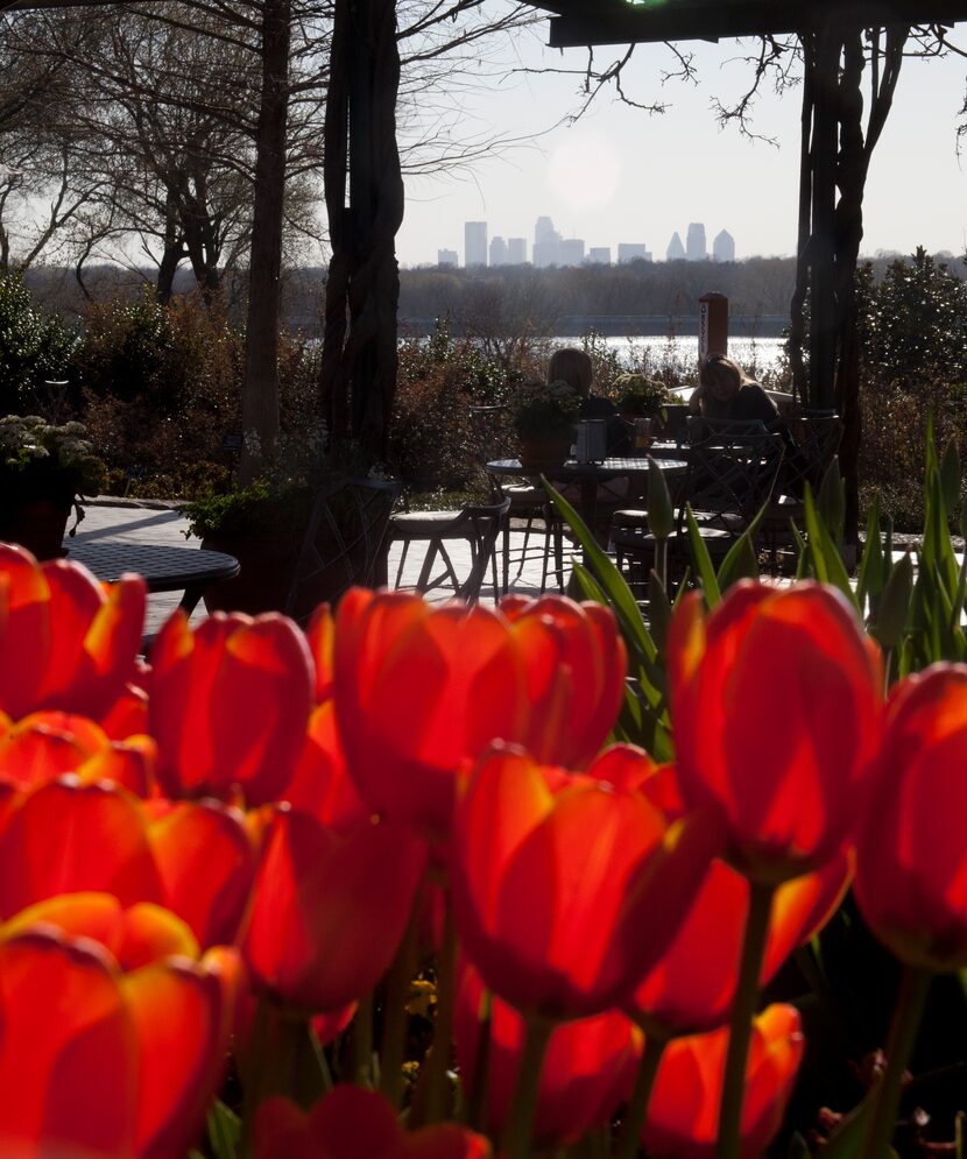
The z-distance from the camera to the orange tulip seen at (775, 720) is 55.6 centimetres.
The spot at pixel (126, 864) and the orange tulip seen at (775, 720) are 16.6 centimetres apart.
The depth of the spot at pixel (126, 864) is 55.0 centimetres.
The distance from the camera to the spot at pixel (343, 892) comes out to 55.6 centimetres.
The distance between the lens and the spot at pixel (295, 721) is 56.5 centimetres.
